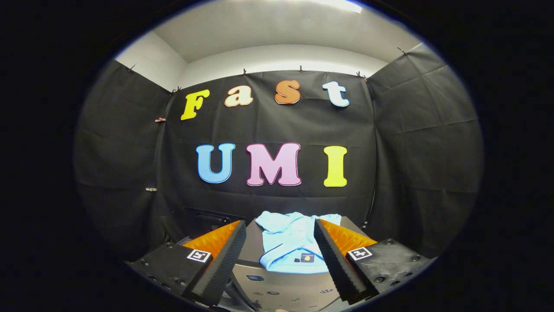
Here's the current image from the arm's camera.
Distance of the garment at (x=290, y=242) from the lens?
roughly 31.8 centimetres

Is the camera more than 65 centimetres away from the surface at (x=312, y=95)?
yep

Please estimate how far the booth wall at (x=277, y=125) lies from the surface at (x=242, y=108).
roughly 32.6 centimetres

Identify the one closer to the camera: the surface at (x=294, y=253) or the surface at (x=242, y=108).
the surface at (x=294, y=253)

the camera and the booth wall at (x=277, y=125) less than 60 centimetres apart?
nope

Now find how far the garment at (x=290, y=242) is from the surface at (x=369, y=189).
roughly 77.9 centimetres

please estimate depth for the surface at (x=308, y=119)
roughly 92.0 centimetres

